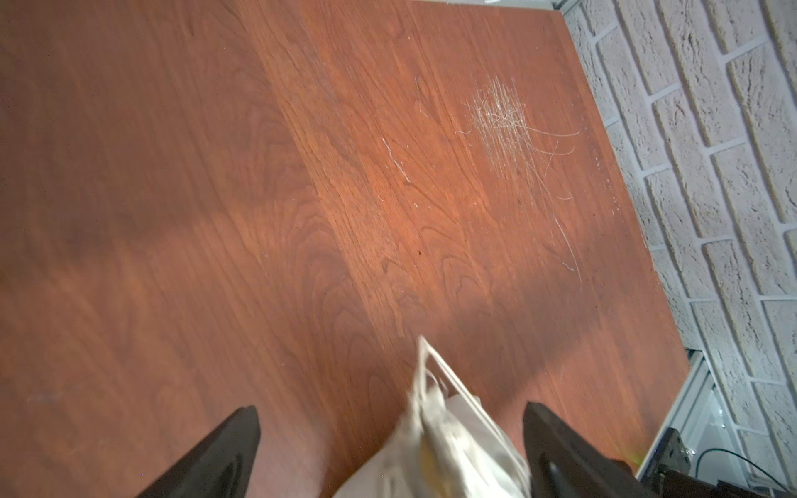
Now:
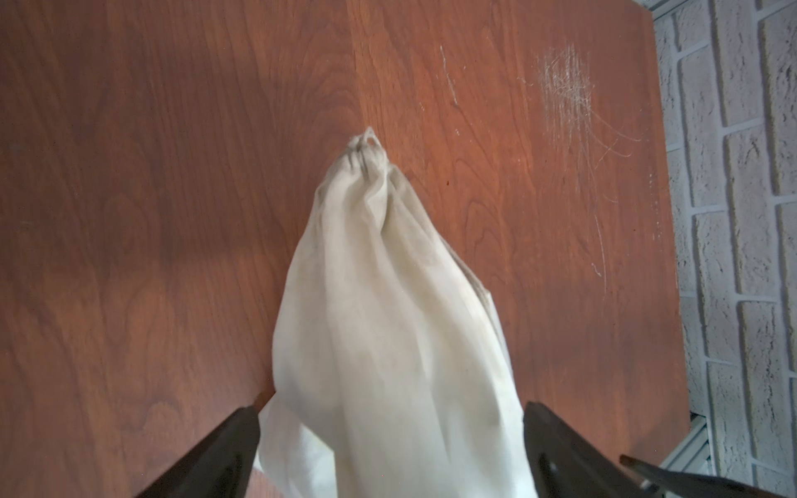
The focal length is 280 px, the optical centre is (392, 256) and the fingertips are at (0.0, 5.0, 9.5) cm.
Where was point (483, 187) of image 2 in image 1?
[450, 241]
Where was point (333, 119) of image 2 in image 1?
[311, 245]
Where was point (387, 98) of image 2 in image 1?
[350, 205]
